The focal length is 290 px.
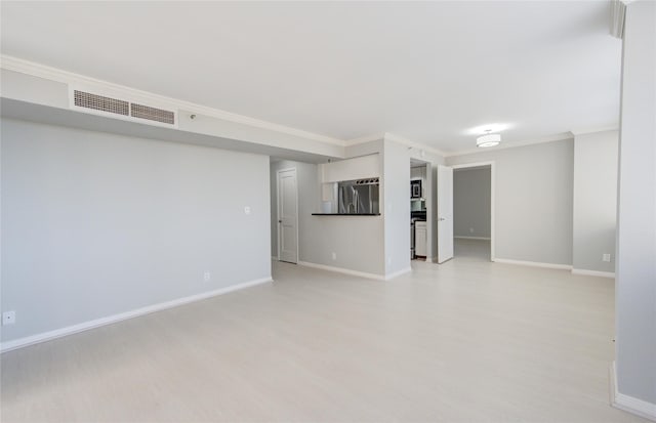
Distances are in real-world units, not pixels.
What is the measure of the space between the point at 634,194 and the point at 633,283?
19.4 inches

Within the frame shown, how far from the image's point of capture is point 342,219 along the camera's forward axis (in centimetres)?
515

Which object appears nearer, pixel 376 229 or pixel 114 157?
pixel 114 157

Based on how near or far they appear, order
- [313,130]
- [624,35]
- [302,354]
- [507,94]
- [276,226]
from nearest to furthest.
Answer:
[624,35]
[302,354]
[507,94]
[313,130]
[276,226]

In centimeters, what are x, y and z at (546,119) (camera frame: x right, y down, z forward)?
(303, -128, 398)

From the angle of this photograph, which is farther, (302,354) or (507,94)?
(507,94)

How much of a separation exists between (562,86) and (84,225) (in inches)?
196

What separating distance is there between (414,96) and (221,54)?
75.5 inches

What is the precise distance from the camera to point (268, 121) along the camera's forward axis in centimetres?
375

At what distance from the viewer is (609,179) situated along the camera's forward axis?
4.41 meters

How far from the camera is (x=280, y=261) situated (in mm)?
6320

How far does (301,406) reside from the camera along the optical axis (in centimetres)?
173

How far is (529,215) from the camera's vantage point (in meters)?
5.43

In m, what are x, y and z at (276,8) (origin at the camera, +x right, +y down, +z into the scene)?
(-0.30, -1.16, 1.65)

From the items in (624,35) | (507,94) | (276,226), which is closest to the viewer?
(624,35)

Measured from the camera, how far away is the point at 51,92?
2303 mm

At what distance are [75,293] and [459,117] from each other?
478 centimetres

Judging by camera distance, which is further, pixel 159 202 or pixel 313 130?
pixel 313 130

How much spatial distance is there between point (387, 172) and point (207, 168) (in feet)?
8.84

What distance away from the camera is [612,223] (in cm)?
446

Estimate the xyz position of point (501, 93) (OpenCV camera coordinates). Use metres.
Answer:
(1.80, -1.22, 2.98)

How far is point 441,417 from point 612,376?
1.30 meters

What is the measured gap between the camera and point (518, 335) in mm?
2600
